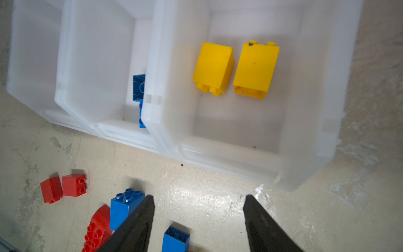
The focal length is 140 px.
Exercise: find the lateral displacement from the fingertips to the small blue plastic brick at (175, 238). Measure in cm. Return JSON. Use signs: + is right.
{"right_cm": -2.9}
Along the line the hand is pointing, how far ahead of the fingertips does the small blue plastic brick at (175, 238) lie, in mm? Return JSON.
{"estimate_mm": 39}
